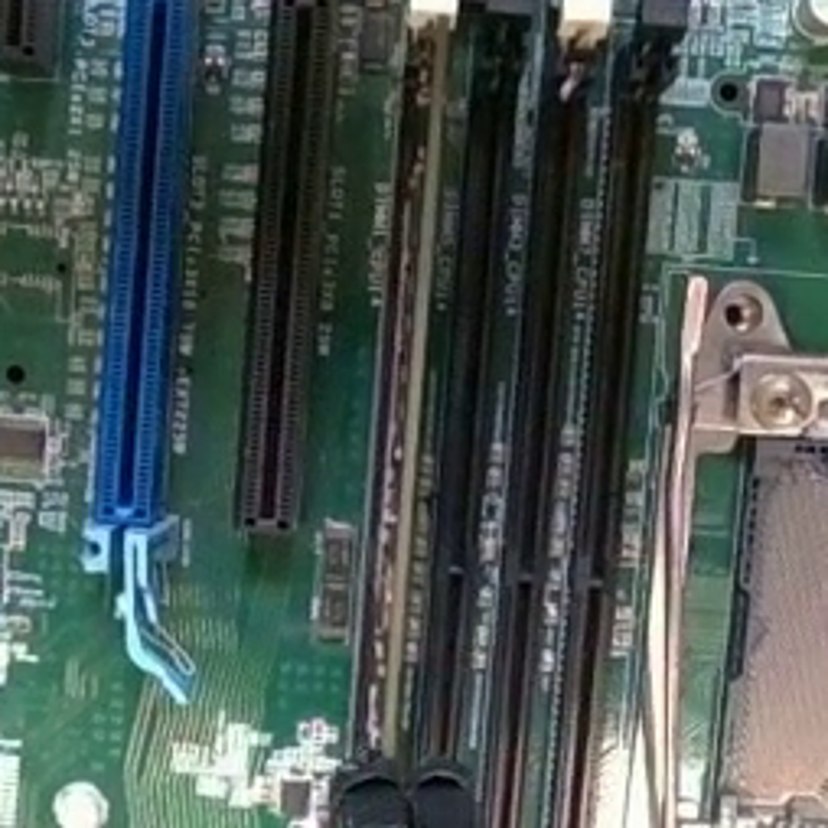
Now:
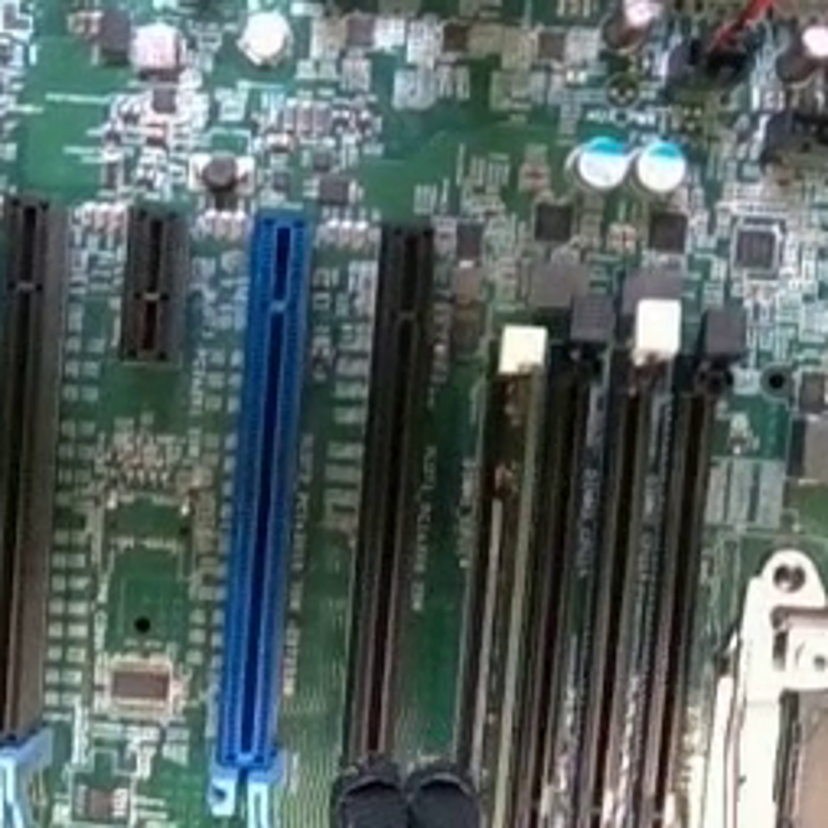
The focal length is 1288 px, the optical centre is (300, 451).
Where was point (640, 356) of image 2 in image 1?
[569, 32]
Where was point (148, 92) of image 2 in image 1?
out of view
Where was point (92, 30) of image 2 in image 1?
out of view
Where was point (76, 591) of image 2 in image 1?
out of view
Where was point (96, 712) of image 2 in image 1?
out of view
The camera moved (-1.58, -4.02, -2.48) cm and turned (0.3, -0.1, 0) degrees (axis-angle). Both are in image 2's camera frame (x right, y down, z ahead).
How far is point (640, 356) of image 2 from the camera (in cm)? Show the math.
Match in image 1: (569, 32)
Lens distortion: small
With the camera's turn undone = (569, 32) rotated by (-0.3, 0.1, 0) degrees = (571, 39)
Shift in y = 39 - 356 = -317 px
Pixels from centre = 39 - 451 = -412 px
Depth = (focal length × move down - pixels from centre × move ahead) / shift = (1288 × (-4.02) - (-412) × (-2.48)) / (-317) = (-5177.76 - 1021.76) / (-317) = -6199.52 / (-317) = 19.6 cm
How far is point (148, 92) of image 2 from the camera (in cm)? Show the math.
Match in image 1: out of view, so can't triangulate
Depth ≈ 21.3 cm
